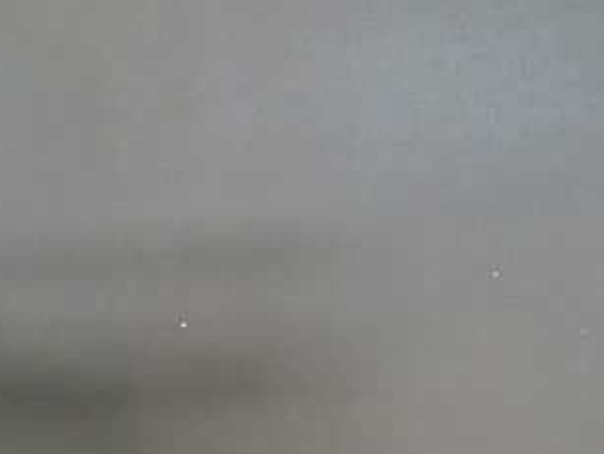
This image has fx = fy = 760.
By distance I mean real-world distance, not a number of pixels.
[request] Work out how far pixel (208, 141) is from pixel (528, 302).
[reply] Approx. 0.276 m.
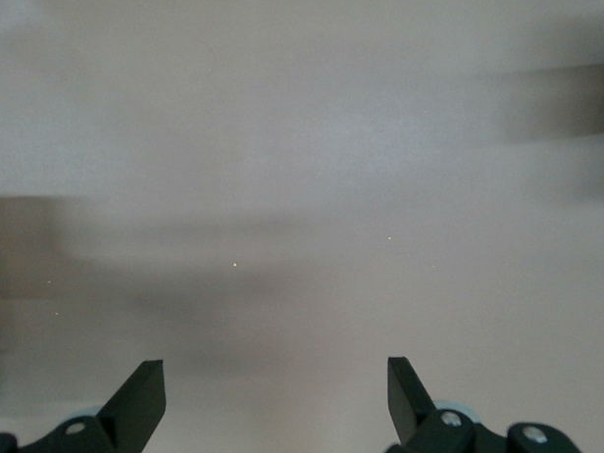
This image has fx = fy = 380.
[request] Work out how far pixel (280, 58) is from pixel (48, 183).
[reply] Approx. 0.420 m.
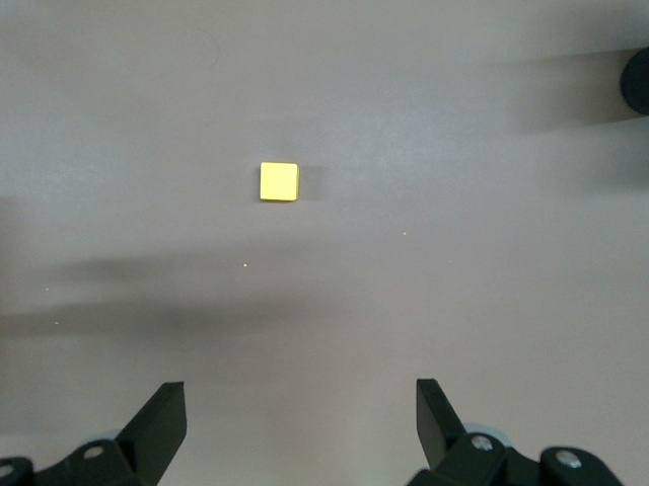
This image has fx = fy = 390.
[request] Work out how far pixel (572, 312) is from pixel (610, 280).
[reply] Approx. 0.075 m.
